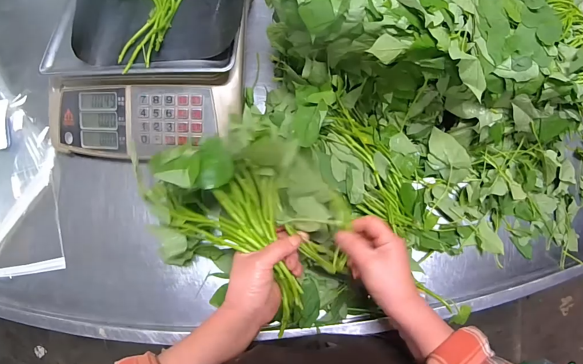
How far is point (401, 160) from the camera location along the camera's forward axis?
519mm

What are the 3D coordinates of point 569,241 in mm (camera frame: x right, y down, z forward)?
(518, 128, 506)

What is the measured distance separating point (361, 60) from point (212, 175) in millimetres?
241

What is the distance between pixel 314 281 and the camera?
0.468 meters

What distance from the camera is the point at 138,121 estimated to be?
48.2cm

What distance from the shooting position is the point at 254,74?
1.847 feet

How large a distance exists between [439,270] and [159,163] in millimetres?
432

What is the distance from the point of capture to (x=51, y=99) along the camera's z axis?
47.9 cm

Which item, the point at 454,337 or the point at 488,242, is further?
the point at 488,242

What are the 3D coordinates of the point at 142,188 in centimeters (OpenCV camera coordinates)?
(-20.6, 1.2, 45.7)

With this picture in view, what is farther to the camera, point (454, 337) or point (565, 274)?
point (565, 274)

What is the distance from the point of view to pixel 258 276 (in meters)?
0.368

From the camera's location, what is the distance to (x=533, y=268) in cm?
50.2

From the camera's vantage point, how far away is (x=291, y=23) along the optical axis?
404 mm

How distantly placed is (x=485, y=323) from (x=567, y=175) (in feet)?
2.707

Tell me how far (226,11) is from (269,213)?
0.271 meters

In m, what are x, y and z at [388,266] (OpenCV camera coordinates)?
(0.103, 0.094, 0.366)

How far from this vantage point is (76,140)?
49.3cm

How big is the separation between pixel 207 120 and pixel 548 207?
0.601 meters

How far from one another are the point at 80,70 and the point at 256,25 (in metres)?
0.312
